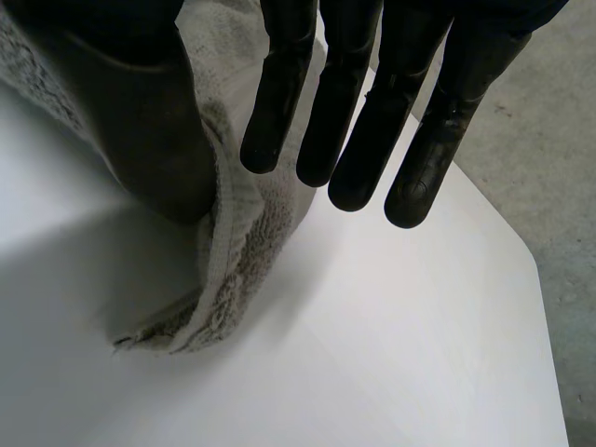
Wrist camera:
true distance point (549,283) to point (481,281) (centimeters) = 35
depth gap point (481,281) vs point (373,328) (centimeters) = 17
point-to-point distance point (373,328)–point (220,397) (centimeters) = 12
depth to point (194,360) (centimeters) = 15
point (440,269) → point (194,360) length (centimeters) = 27
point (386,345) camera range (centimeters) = 24
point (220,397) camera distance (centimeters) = 15
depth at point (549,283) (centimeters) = 65
